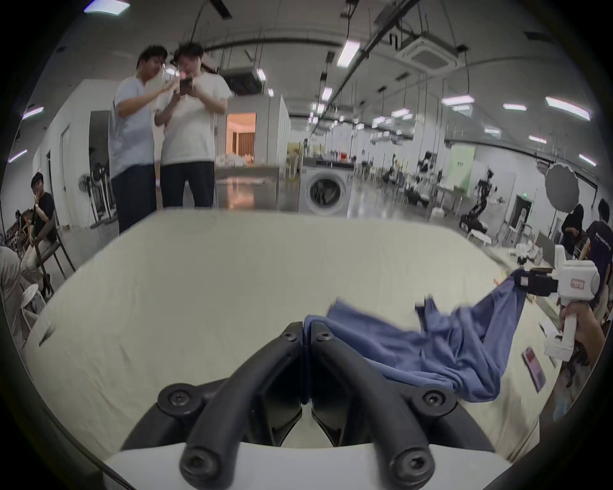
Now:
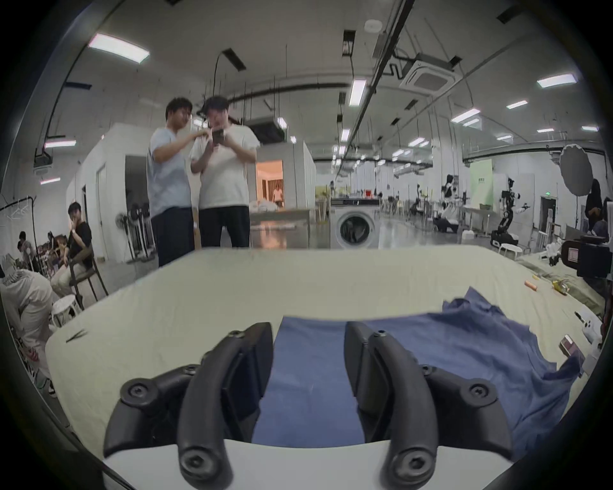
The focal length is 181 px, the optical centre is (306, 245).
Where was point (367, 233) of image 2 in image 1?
[337, 197]
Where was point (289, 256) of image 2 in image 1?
[254, 219]
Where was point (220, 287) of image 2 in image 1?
[179, 258]
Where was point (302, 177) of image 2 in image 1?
[275, 132]
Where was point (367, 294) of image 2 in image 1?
[336, 271]
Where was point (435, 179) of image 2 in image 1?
[413, 152]
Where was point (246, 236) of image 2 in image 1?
[210, 194]
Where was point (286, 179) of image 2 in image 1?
[258, 133]
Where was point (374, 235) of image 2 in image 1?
[345, 200]
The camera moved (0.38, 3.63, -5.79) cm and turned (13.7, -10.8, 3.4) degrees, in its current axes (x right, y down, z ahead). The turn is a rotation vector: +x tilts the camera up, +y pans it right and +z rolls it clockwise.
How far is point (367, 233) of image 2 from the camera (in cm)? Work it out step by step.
Match in image 1: (337, 197)
Lens distortion: small
With the camera's turn undone = (337, 197) rotated by (-13.7, 10.8, -3.4) degrees = (370, 237)
Parallax in y = 237 - 233 = 4 px, too small to triangulate
Depth by eye: about 205.0 cm
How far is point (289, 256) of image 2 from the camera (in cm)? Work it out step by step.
Match in image 1: (254, 219)
Lens distortion: small
With the camera's turn undone = (254, 219) rotated by (-13.7, 10.8, -3.4) degrees = (290, 265)
Parallax in y = 265 - 256 = 9 px, too small to triangulate
Depth by eye: about 91.8 cm
